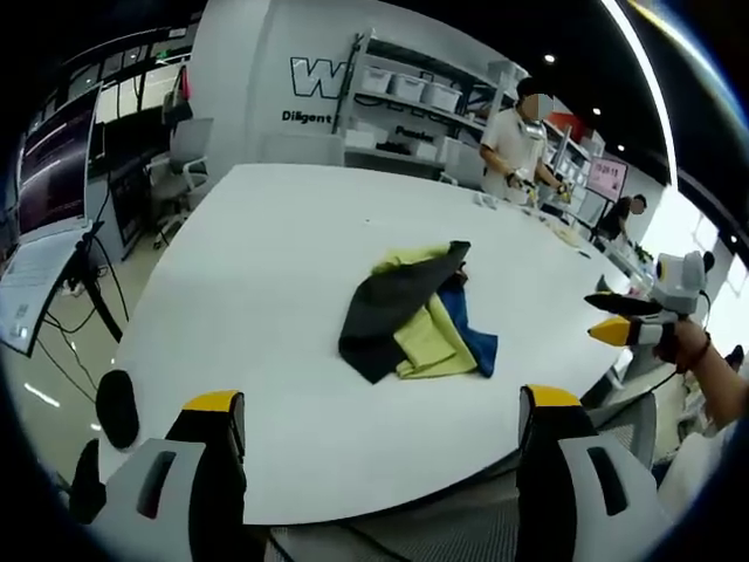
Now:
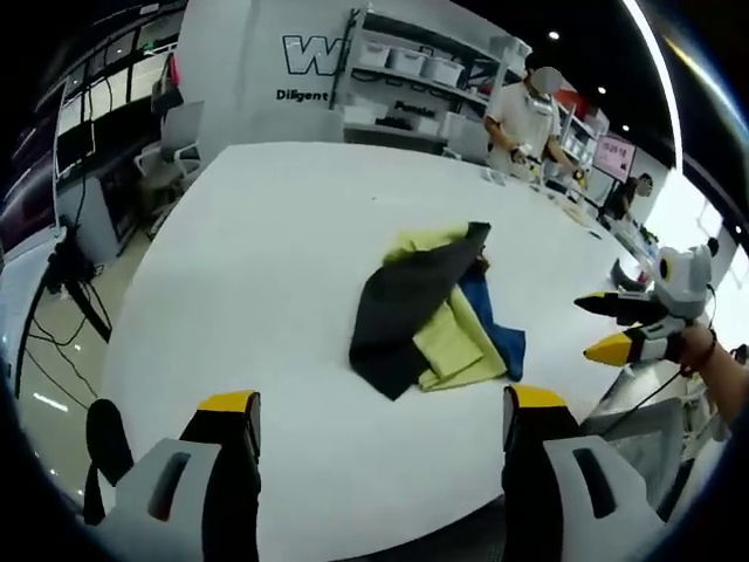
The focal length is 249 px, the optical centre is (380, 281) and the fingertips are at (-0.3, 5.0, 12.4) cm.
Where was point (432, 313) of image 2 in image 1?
[411, 315]
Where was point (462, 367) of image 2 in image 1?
[436, 360]
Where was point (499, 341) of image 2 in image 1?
[471, 342]
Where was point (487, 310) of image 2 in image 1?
[463, 316]
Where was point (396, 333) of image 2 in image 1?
[379, 330]
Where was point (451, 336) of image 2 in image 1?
[427, 335]
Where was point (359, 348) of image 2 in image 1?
[347, 340]
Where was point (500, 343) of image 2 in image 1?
[472, 344]
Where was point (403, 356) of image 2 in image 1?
[384, 350]
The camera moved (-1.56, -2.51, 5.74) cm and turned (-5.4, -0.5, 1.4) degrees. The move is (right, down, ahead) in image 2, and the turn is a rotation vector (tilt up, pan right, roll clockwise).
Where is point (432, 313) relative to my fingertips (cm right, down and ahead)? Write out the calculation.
Same point in image 1: (411, 315)
Lens distortion: small
Corrected for the turn = (411, 315) rotated by (5.4, 0.5, -1.4) degrees = (413, 291)
Parallax in y = 291 - 313 = -22 px
Pixels from centre = 291 - 281 = 10 px
Depth = (focal length * move down - pixels from centre * move ahead) / parallax = (249 * (-2.51) - 10 * 5.74) / (-22) = (-624.99 - 57.4) / (-22) = -682.39 / (-22) = 31.0 cm
Right of the camera = (x - centre x) * depth / focal length = (432 - 380) * 31.0 / 249 = 6.5 cm
Down from the camera = (y - centre y) * depth / focal length = (313 - 281) * 31.0 / 249 = 4.0 cm
Offset = (right, down, depth) - fingertips = (6.5, 4.0, 31.0) - (-0.3, 5.0, 12.4) = (6.8, -1.0, 18.6) cm
Is that point where the fingertips would close? no
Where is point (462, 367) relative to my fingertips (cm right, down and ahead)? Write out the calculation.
Same point in image 1: (436, 360)
Lens distortion: too large to triangulate
Estimated depth ≈ 27.0 cm
Right of the camera ≈ 9.7 cm
Down from the camera ≈ 10.1 cm
Offset = (right, down, depth) - fingertips = (9.7, 10.1, 27.0) - (-0.3, 5.0, 12.4) = (10.0, 5.1, 14.6) cm
Is that point where the fingertips would close? no
